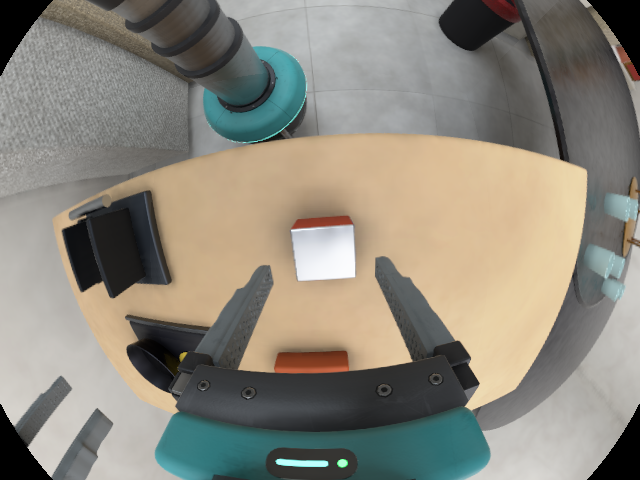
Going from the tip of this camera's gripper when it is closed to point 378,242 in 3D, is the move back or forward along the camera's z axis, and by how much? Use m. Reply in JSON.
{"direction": "forward", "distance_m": 0.062}

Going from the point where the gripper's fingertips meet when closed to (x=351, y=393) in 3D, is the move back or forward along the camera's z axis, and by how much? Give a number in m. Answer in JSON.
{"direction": "back", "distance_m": 0.120}

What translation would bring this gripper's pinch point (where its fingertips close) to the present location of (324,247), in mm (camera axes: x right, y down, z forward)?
(1, -18, 18)

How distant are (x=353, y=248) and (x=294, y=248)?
51 millimetres

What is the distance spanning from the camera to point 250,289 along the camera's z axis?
127 millimetres

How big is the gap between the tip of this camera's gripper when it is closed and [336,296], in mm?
94

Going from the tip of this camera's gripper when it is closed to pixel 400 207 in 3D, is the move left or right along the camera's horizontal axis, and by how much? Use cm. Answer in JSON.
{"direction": "right", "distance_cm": 8.3}

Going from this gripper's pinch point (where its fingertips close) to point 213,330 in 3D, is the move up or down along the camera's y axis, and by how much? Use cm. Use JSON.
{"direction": "down", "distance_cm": 1.9}

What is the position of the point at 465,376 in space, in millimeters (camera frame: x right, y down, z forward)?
(49, 46, 51)

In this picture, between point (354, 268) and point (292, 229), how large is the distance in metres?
0.064

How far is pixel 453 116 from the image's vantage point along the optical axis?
33.57 inches

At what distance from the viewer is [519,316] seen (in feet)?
0.861

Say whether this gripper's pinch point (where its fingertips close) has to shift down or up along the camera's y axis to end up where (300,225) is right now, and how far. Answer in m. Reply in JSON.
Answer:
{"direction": "up", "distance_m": 0.037}

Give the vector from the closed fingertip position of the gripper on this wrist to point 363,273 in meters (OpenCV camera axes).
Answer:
(0.047, 0.014, 0.073)

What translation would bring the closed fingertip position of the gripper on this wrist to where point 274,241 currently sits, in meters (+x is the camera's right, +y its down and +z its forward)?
(-0.052, -0.023, 0.065)

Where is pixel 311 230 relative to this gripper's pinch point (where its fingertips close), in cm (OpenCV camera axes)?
(-1.0, -3.2, 1.4)

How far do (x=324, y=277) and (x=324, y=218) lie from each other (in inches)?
2.30

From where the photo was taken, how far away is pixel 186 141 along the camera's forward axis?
0.856 metres

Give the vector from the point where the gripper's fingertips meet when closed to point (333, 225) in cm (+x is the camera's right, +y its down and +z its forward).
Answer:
(0.9, -3.6, 1.4)

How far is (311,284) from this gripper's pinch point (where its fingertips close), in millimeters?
84
